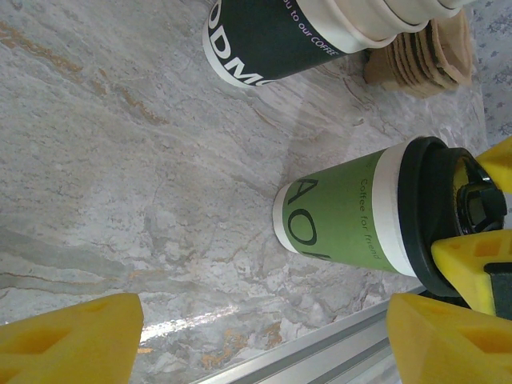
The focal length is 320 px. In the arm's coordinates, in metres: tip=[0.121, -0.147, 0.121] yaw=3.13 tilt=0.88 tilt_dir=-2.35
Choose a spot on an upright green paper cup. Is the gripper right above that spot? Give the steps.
Upright green paper cup: pixel (345, 215)
Where the gripper would land: (136, 274)
Offset right in the image ≈ 0.095 m
Offset up in the image ≈ 0.034 m
Image right, in the arm's axes = (cos(yaw), sin(yaw)) = (cos(3.13), sin(3.13)) = (-1.000, 0.012)
Image up, in the arm's axes = (-sin(yaw), cos(yaw)) = (-0.012, -1.000)
Move = offset right * image right + offset up * image up = 0.095 * (-1.000, 0.012) + 0.034 * (-0.012, -1.000) = (-0.095, -0.033) m
New position = tip + move = (0.121, -0.147) + (-0.095, -0.033) = (0.026, -0.180) m
Length of the move = sqrt((-0.095)^2 + (-0.033)^2) = 0.101 m
Lined up (within 0.02 m)? 0.101 >= 0.02, so no
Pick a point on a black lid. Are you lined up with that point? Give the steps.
Black lid: pixel (429, 200)
Where the gripper would land: (136, 274)
Offset right in the image ≈ 0.099 m
Offset up in the image ≈ 0.039 m
Image right, in the arm's axes = (cos(yaw), sin(yaw)) = (cos(3.13), sin(3.13)) = (-1.000, 0.012)
Image up, in the arm's axes = (-sin(yaw), cos(yaw)) = (-0.012, -1.000)
Move = offset right * image right + offset up * image up = 0.099 * (-1.000, 0.012) + 0.039 * (-0.012, -1.000) = (-0.099, -0.038) m
New position = tip + move = (0.121, -0.147) + (-0.099, -0.038) = (0.022, -0.185) m
Length of the move = sqrt((-0.099)^2 + (-0.038)^2) = 0.106 m
Lined up (within 0.02 m)? 0.106 >= 0.02, so no
